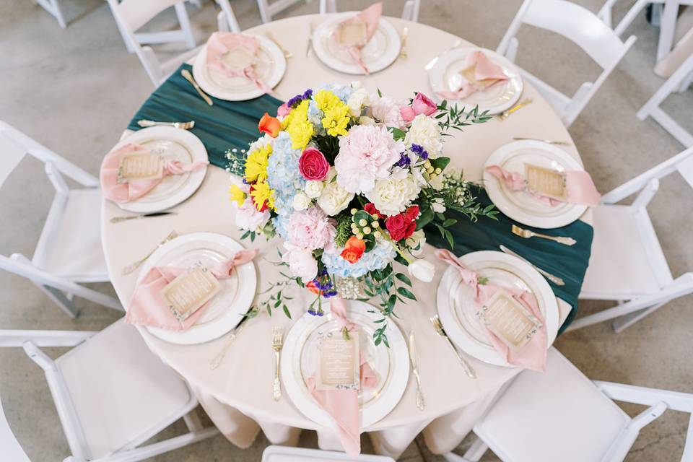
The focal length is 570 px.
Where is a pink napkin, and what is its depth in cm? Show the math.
Location: (344, 397)
Edge pixels: (340, 297), (347, 453)
Span in the image = √((347 - 340)² + (453 - 297)²) = 156 px
Actual span ≈ 36.1 cm
Depth = focal length × actual span / span in the image = 570 × 36.1 / 156 = 131.9 cm
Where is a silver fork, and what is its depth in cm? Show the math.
Location: (276, 361)
Edge pixels: (276, 401), (278, 325)
Span in the image = √((278 - 276)² + (401 - 325)²) = 76 px
Actual span ≈ 18.3 cm
Depth = focal length × actual span / span in the image = 570 × 18.3 / 76 = 137.2 cm
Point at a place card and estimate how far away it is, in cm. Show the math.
Location: (509, 320)
Edge pixels: (489, 300), (529, 340)
Span in the image = √((529 - 489)² + (340 - 300)²) = 57 px
Actual span ≈ 14.0 cm
Depth = focal length × actual span / span in the image = 570 × 14.0 / 57 = 140.0 cm
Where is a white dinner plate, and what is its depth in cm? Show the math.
Location: (375, 355)
Edge pixels: (282, 355), (408, 371)
Span in the image = √((408 - 282)² + (371 - 355)²) = 127 px
Actual span ≈ 30.5 cm
Depth = focal length × actual span / span in the image = 570 × 30.5 / 127 = 136.9 cm
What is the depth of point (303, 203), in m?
1.125
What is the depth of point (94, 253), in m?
1.895
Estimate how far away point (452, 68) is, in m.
1.822
